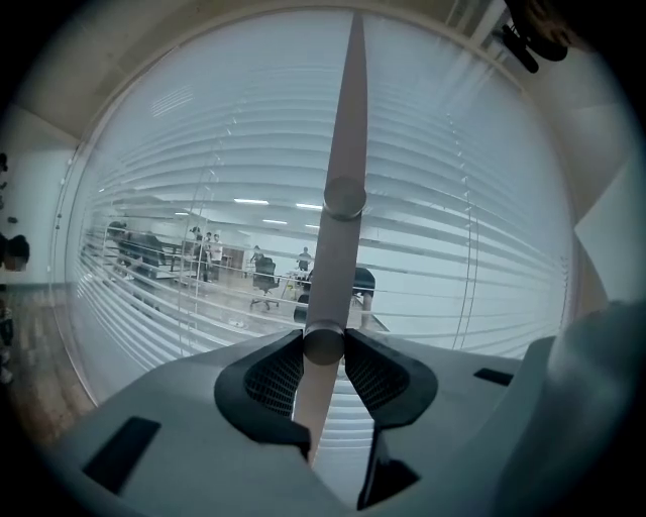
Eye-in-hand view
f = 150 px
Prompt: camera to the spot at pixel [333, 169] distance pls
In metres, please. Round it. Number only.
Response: 0.11

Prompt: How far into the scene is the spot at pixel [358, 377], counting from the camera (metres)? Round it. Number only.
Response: 0.09

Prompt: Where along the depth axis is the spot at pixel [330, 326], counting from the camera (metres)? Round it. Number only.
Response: 0.11

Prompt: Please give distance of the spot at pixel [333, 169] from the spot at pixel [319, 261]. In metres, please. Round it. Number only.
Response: 0.08

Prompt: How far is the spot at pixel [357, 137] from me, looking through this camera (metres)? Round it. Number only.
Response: 0.11

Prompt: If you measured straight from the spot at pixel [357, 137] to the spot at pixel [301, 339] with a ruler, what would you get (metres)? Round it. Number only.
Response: 0.17

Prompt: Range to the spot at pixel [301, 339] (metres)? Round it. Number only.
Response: 0.10

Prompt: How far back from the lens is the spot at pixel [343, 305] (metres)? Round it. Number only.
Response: 0.11

